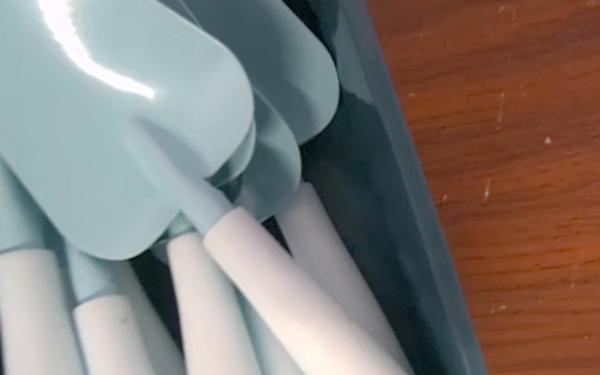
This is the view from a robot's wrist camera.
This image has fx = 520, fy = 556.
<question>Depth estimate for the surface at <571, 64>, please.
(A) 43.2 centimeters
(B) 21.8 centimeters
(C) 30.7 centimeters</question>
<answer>(B) 21.8 centimeters</answer>
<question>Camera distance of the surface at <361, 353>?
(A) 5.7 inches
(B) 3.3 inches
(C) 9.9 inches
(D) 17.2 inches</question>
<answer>(A) 5.7 inches</answer>
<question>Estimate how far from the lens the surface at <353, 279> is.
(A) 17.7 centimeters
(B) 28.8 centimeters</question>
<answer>(A) 17.7 centimeters</answer>
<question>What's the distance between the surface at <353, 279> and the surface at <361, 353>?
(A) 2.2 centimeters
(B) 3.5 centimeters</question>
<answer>(B) 3.5 centimeters</answer>
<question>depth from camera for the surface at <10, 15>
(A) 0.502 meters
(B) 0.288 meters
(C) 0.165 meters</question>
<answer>(C) 0.165 meters</answer>
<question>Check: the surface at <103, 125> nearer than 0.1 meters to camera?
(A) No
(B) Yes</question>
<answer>(A) No</answer>
